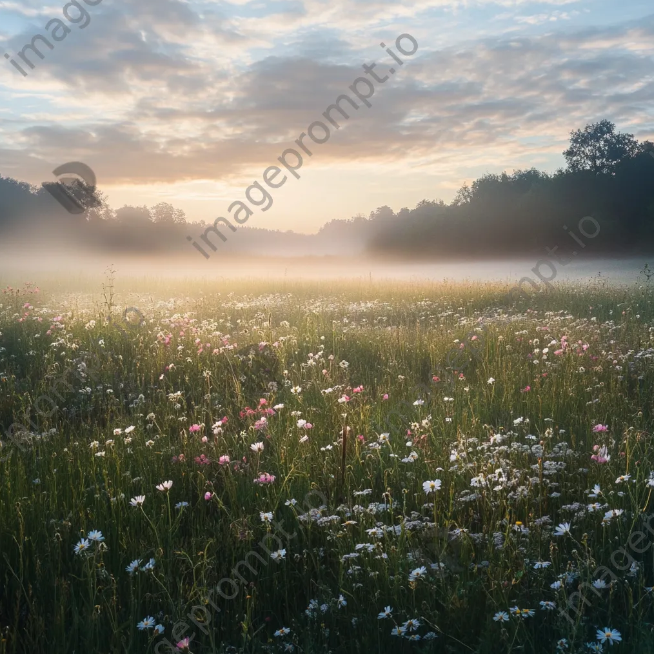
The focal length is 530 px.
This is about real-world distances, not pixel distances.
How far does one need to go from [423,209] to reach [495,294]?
36.5 meters

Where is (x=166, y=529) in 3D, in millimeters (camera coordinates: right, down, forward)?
(-859, 1082, 2828)

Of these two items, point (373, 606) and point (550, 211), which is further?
point (550, 211)

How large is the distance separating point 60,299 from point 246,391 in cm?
1049

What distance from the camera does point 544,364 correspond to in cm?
590

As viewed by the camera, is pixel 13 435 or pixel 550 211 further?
pixel 550 211

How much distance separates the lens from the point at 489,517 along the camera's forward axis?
2888 millimetres

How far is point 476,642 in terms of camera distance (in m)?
2.04

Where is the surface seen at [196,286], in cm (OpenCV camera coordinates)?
(-433, -136, 1757)

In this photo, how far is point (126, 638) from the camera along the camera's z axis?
2102 millimetres

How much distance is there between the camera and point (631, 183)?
93.1 feet

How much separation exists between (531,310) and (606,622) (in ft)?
26.8

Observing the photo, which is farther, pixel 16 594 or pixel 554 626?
pixel 16 594

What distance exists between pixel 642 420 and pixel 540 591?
8.64 feet

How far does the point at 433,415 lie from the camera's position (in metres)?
4.46

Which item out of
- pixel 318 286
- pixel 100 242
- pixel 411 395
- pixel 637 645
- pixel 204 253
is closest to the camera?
pixel 637 645

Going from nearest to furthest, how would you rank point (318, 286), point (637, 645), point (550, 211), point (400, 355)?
point (637, 645), point (400, 355), point (318, 286), point (550, 211)

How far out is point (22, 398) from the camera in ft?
17.2

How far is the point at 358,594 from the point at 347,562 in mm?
170

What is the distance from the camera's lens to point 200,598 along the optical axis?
230cm

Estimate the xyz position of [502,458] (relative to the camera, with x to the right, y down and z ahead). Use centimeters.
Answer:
(103, 77, 311)

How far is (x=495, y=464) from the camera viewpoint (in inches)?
124

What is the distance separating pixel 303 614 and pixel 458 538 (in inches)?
32.7
